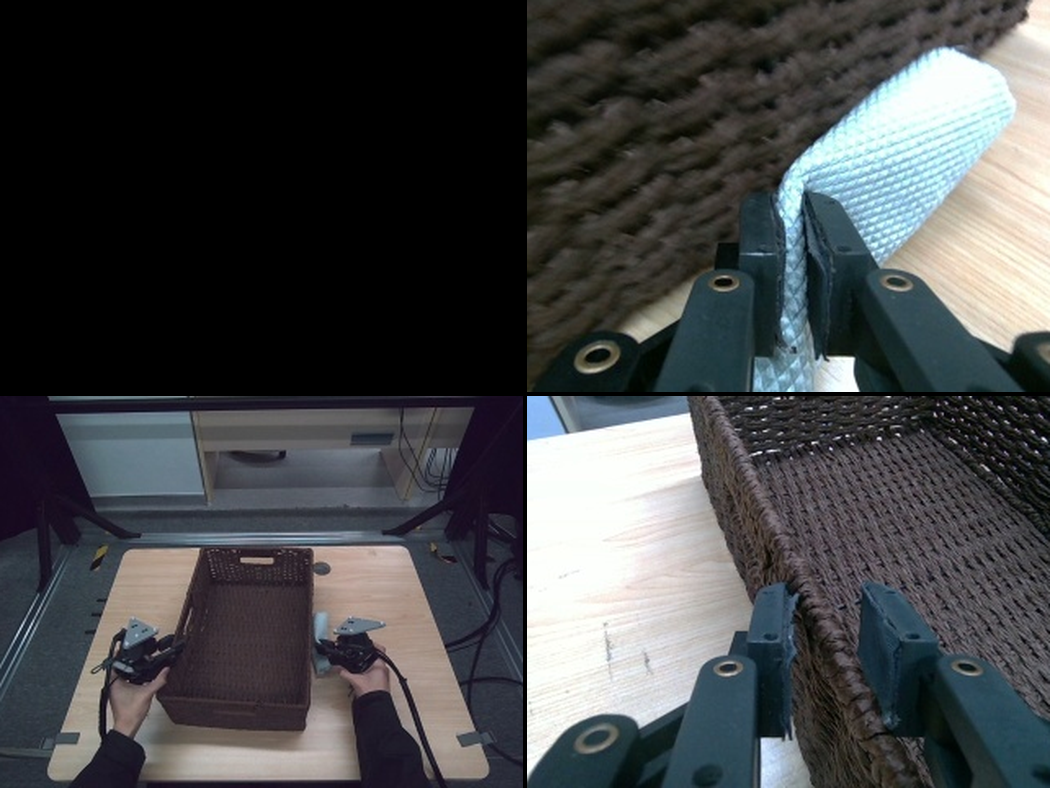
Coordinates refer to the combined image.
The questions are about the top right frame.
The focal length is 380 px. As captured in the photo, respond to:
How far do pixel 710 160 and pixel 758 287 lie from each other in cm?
5.0

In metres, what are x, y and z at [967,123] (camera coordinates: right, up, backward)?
(0.059, 0.024, -0.131)

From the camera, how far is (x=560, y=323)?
107mm

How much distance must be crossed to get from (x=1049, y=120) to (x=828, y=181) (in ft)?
0.437

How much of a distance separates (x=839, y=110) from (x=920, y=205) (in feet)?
0.140

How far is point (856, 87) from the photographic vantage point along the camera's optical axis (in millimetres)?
129

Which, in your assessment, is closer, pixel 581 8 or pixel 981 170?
pixel 581 8

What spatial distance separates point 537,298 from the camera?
9.8 centimetres

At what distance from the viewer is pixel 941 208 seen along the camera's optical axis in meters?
0.153

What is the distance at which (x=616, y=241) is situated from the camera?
0.105m

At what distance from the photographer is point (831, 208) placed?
9.4 cm

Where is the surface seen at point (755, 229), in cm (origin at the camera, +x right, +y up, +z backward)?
(-0.8, -0.8, -8.5)

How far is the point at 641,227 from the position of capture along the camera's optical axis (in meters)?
0.108

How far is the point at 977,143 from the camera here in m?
0.138

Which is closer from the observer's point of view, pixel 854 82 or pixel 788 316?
pixel 788 316

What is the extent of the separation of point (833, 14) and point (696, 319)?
97 mm

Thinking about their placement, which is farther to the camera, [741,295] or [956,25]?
[956,25]
